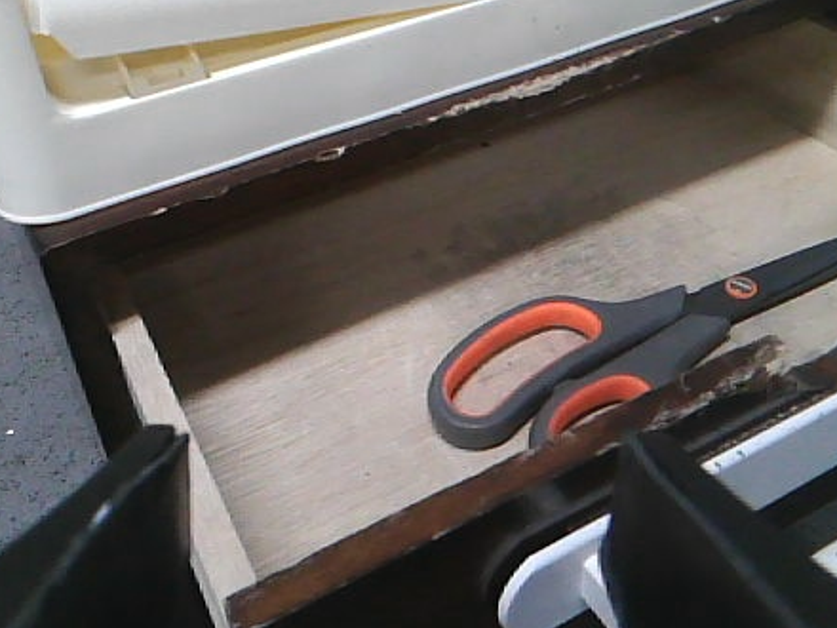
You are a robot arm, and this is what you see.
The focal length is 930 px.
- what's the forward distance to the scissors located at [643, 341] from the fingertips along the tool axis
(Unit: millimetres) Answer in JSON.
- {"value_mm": 181}
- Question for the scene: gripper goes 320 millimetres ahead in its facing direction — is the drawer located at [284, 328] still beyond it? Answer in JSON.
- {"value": false}
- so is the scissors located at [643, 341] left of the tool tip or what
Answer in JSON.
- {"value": false}
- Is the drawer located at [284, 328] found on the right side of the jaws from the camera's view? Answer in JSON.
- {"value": false}
